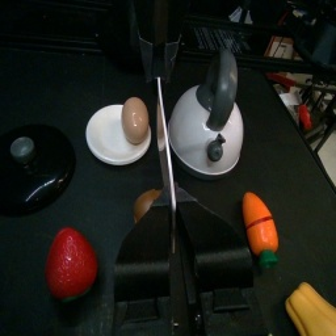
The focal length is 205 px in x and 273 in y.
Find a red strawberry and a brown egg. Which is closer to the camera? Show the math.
Red strawberry: at (72, 263), depth ~ 20.2 cm
Brown egg: at (135, 118), depth ~ 32.7 cm
Depths: 20.2 < 32.7
Closer to the camera: red strawberry
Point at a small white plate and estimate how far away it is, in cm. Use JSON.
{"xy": [105, 141], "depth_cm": 34.1}
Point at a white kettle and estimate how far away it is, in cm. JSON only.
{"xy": [210, 131], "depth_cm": 30.4}
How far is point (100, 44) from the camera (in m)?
0.482
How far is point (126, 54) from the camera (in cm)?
45.5
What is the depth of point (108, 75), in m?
0.450
